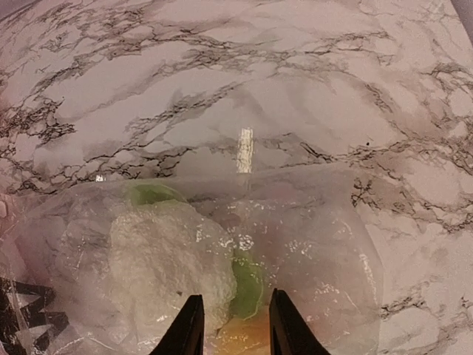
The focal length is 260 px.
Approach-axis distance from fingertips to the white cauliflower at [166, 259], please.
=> 5.5 centimeters
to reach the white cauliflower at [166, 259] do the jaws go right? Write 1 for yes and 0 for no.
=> 0
